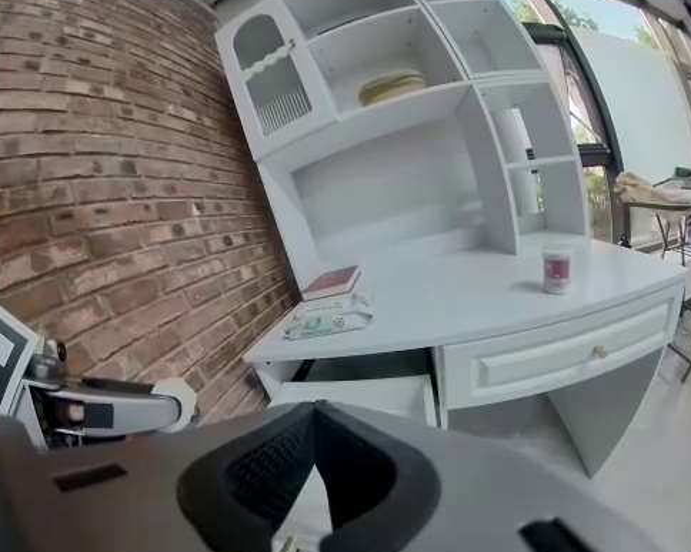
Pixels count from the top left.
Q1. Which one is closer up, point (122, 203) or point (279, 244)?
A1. point (122, 203)

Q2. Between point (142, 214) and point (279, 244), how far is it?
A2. 59.6 centimetres

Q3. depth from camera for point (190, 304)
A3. 43.7 centimetres

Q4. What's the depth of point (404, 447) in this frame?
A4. 6.0 centimetres

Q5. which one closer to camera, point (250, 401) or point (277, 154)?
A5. point (250, 401)

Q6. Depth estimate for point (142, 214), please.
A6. 35.3 centimetres

